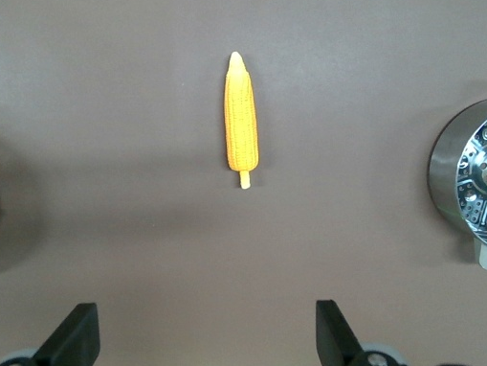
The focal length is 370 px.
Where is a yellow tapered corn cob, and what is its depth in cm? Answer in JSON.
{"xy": [240, 111], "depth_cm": 55.1}
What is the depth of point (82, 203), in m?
0.623
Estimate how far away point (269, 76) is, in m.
0.583
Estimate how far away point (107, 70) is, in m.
0.584
